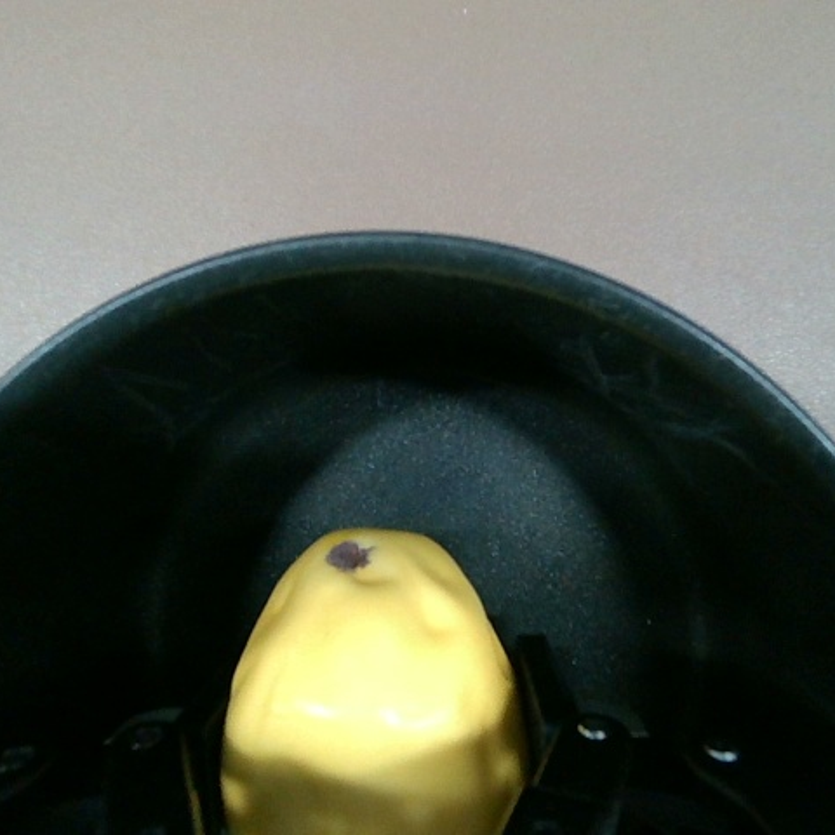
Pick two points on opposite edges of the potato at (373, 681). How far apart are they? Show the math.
Physical span ≈ 5.7 cm
Endpoints: (232, 681), (517, 681)
Span in the image = 517 - 232 = 285 px
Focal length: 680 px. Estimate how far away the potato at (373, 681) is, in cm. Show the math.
Distance from the camera = focal length · physical span / span in the image = 680 · 5.7 / 285 = 13.6 cm
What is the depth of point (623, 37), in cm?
18.1
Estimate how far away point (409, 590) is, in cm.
14.0
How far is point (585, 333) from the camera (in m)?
0.105
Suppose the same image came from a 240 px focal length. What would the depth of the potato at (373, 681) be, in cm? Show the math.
Distance from the camera = focal length · physical span / span in the image = 240 · 5.7 / 285 = 4.8 cm
